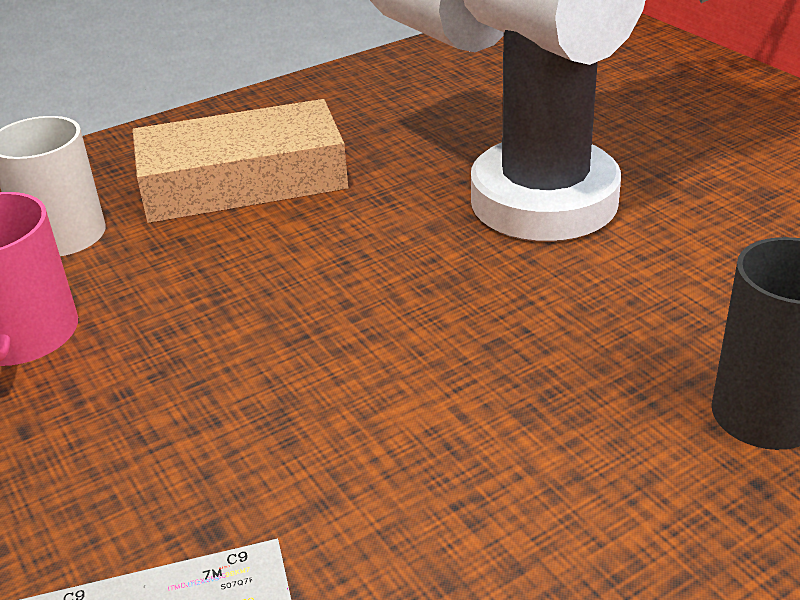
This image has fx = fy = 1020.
<question>Looking at this photo, what's the depth of the box @ (238, 160)? Report lengths in mm.</question>
<answer>Seen from the camera, the box @ (238, 160) lies at a depth of 855mm.</answer>
<question>the camera and point (118, 247) less than 1000mm apart? True or false?</question>
<answer>True.</answer>
<question>Which lies at a shorter distance from the camera: point (3, 202) or point (43, 145)?</question>
<answer>Of point (3, 202) and point (43, 145), nearest the camera position is point (3, 202).</answer>
<question>farther from camera: point (507, 134) or point (644, 63)?</question>
<answer>Comparing how far point (507, 134) and point (644, 63) are from the camera, the farther is point (644, 63).</answer>
<question>How much farther from the viewer is point (246, 140) than point (21, 353)? Report lengths in mm.</question>
<answer>In this image, point (246, 140) is behind point (21, 353) by roughly 161mm.</answer>
